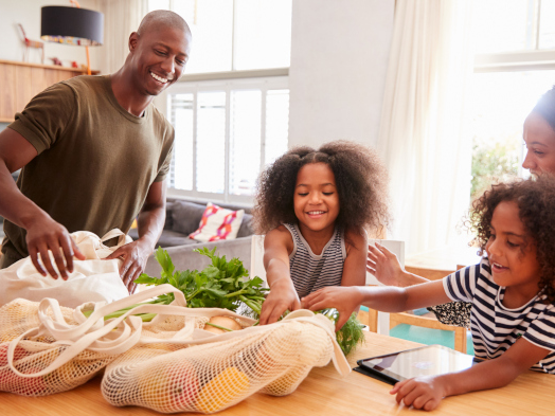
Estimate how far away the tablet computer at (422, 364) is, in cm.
104.3
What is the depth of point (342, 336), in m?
1.09
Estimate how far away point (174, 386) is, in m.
0.78
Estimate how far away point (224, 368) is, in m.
0.80
